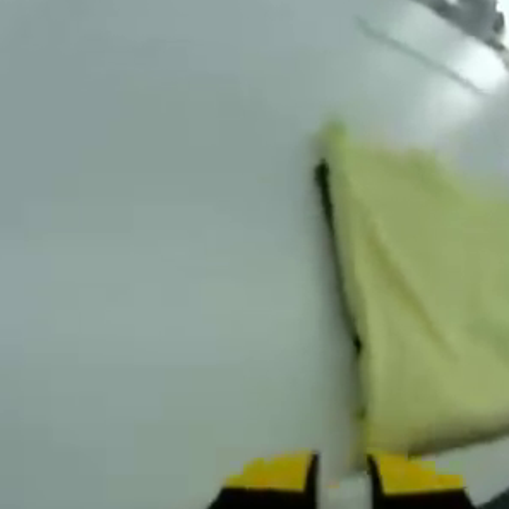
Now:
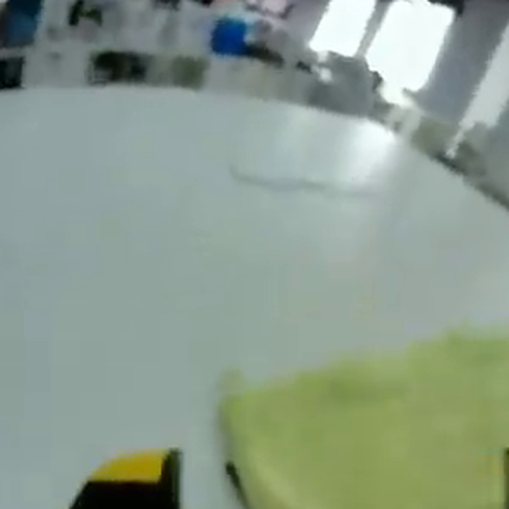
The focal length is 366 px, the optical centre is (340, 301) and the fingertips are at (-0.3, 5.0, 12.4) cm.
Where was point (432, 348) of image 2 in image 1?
[498, 200]
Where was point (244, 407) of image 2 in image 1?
[344, 138]
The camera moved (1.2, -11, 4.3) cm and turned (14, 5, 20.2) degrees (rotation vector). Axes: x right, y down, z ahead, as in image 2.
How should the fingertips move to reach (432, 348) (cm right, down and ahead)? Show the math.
Match in image 1: (498, 200)
Lens distortion: too large to triangulate
Depth by eye ~ 32.9 cm
Right of the camera ~ 8.6 cm
Down from the camera ~ 4.3 cm
From the fingertips = (right, down, depth) - fingertips = (8.6, 4.3, 32.9) - (-0.3, 5.0, 12.4) = (8.9, -0.7, 20.5) cm
Between the fingers? no
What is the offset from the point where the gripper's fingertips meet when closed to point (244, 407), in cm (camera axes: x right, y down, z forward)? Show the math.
Match in image 1: (344, 138)
Lens distortion: too large to triangulate
Depth by eye ~ 21.6 cm
Right of the camera ~ -6.0 cm
Down from the camera ~ 6.6 cm
From the fingertips = (right, down, depth) - fingertips = (-6.0, 6.6, 21.6) - (-0.3, 5.0, 12.4) = (-5.7, 1.6, 9.2) cm
Between the fingers? no
